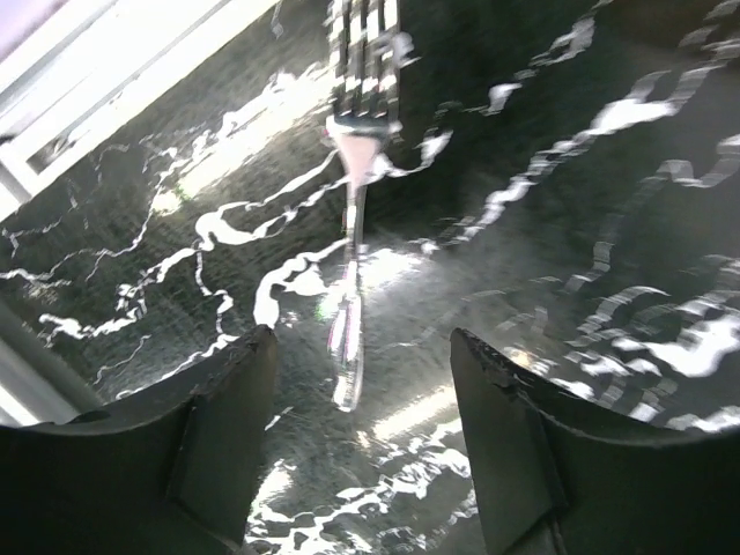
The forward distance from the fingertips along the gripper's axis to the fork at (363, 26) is 10.9 cm.
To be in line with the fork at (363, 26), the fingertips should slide 0.2 cm to the left.
